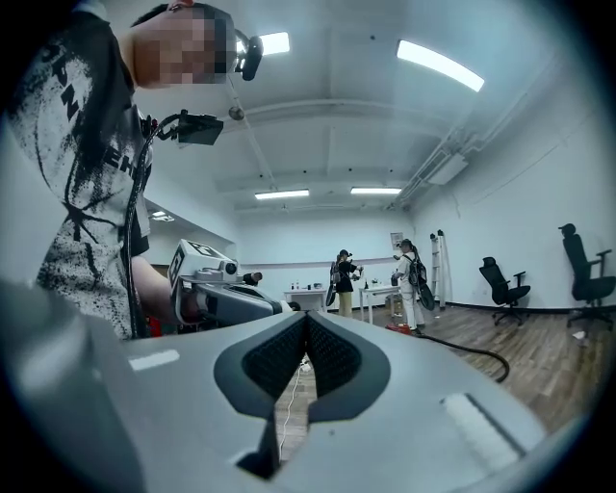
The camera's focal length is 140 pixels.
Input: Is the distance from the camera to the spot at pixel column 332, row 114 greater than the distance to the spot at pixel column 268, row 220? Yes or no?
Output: No
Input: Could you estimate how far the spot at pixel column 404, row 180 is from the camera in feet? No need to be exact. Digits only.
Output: 10
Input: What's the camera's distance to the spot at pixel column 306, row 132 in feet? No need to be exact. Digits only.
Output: 7
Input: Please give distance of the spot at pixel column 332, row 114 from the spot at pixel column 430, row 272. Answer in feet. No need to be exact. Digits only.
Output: 15
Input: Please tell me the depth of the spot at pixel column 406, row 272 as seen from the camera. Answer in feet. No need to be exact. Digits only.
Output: 7
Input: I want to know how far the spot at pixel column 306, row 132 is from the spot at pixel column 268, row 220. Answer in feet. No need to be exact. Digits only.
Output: 10
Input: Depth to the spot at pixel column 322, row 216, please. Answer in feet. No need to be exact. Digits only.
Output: 15
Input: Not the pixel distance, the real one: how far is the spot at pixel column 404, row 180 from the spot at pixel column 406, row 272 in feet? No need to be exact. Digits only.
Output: 8
